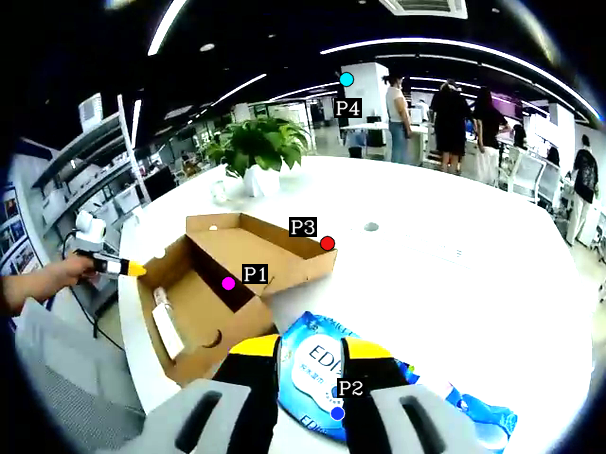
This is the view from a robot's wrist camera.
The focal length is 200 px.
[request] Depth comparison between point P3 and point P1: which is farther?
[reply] point P3
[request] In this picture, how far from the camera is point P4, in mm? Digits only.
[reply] 4113
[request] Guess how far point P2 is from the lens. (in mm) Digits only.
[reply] 146
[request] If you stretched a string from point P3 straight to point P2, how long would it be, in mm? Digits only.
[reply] 333
